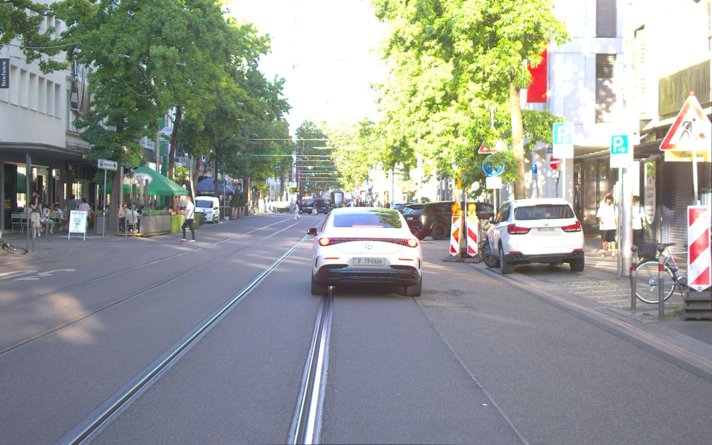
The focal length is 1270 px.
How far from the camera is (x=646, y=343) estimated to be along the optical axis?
14522 mm

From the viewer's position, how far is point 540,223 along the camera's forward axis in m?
28.9

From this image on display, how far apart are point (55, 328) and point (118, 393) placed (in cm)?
547

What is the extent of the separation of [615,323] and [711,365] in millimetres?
4211

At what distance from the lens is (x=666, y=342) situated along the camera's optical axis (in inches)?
584

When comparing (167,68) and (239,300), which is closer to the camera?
(239,300)

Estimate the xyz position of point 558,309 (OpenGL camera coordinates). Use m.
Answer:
(3.05, -1.35, -18.96)

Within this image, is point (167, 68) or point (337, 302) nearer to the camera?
point (337, 302)

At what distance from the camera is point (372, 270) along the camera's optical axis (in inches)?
781

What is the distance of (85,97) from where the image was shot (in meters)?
66.8

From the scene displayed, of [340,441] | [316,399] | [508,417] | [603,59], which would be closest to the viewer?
[340,441]

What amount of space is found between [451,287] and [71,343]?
11.1 meters

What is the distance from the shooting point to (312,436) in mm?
8486

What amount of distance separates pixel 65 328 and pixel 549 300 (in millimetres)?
8785

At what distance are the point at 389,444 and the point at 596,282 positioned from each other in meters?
18.1

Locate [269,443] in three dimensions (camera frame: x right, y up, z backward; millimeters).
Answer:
(-534, -1412, -8019)

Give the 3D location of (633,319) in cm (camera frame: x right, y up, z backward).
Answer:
(379, -137, -1723)

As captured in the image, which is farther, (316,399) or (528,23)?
(528,23)

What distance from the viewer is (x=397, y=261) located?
19.6m

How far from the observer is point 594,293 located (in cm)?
2239

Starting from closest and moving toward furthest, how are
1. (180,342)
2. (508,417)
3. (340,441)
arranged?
1. (340,441)
2. (508,417)
3. (180,342)

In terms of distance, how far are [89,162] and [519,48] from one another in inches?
1505

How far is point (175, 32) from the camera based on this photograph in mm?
50698
